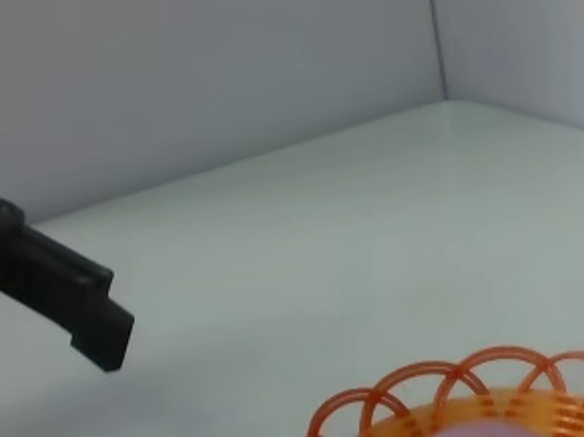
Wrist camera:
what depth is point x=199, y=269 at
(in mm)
689 mm
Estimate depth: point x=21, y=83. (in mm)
832 mm
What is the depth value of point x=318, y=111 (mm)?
916 mm
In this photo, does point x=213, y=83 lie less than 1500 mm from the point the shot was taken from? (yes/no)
yes
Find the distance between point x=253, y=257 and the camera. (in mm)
689 mm
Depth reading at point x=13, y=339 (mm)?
640 mm
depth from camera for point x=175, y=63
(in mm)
868 mm
